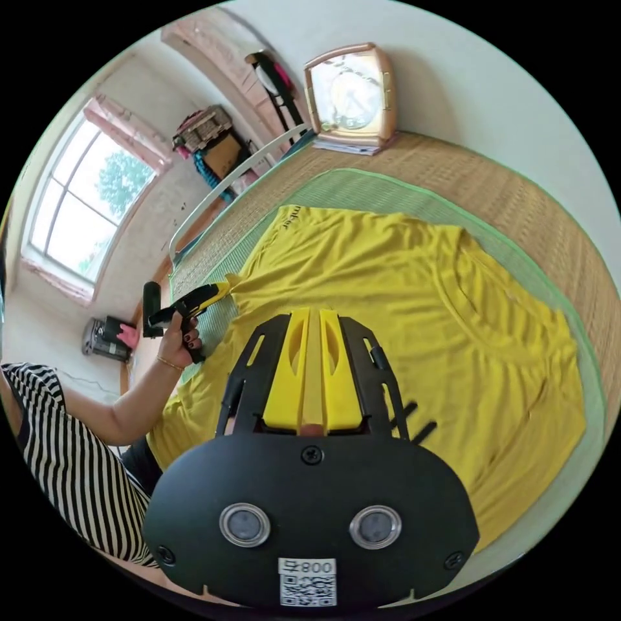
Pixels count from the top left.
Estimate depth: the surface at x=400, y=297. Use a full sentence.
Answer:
The estimated depth of the surface at x=400, y=297 from the camera is 22.4 cm.
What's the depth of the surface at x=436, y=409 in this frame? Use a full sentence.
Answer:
The surface at x=436, y=409 appears at a camera distance of 16.3 cm.
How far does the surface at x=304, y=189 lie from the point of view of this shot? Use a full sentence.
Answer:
The estimated depth of the surface at x=304, y=189 from the camera is 40.5 cm.
